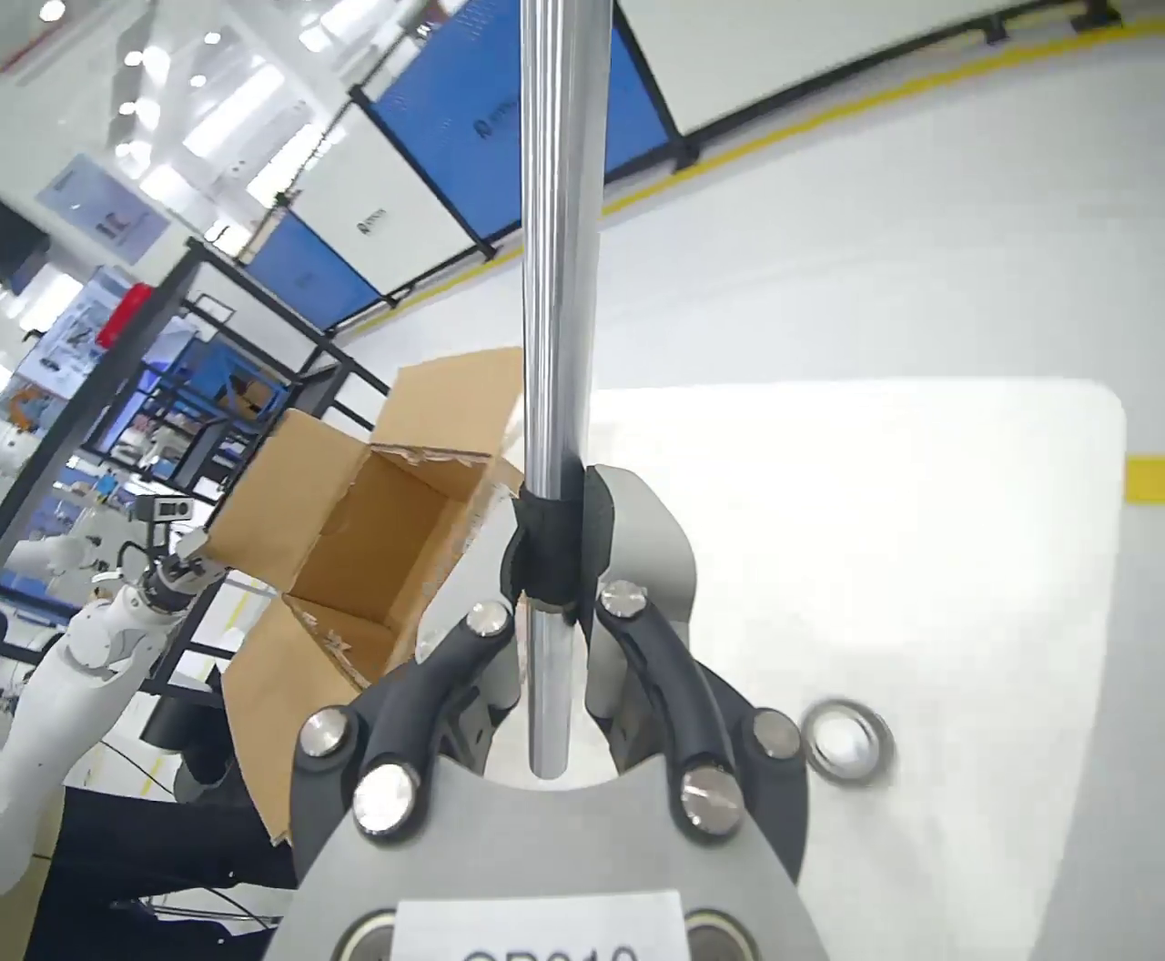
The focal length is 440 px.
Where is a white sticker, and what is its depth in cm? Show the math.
Location: (536, 928)
Opposite edges: (395, 925), (684, 925)
Apparent span = 684 - 395 = 289 px
True span ≈ 3.3 cm
Distance = focal length × true span / apparent span = 440 × 3.3 / 289 = 5.0 cm
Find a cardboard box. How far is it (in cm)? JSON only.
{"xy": [364, 519], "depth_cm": 63.4}
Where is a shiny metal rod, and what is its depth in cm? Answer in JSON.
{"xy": [556, 227], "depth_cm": 8.6}
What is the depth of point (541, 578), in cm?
11.5
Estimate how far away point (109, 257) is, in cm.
295.5
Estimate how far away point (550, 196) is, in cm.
8.4
